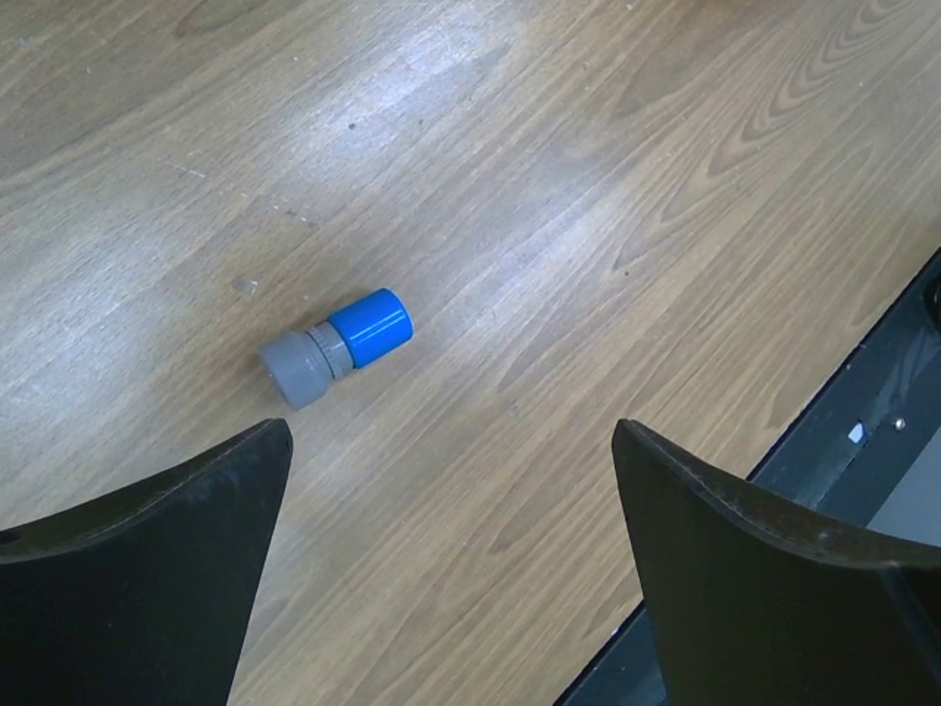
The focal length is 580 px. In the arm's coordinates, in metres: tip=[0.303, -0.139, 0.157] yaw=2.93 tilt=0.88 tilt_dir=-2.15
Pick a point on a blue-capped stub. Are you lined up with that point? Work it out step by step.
Blue-capped stub: pixel (374, 324)
Where the gripper would land if lowered straight down: (346, 379)
Offset right in the picture ≈ 0.007 m
Offset up in the picture ≈ 0.027 m
Picture right, in the arm's axes = (cos(yaw), sin(yaw)) = (cos(2.93), sin(2.93)) = (-0.978, 0.210)
Picture up, in the arm's axes = (-sin(yaw), cos(yaw)) = (-0.210, -0.978)
Move = offset right * picture right + offset up * picture up = 0.007 * (-0.978, 0.210) + 0.027 * (-0.210, -0.978) = (-0.013, -0.025) m
Target = tip + move = (0.303, -0.139) + (-0.013, -0.025) = (0.290, -0.164) m
Distance to move = sqrt((-0.013)^2 + (-0.025)^2) = 0.028 m
Lined up (within 0.02 m)? 0.028 >= 0.02, so no
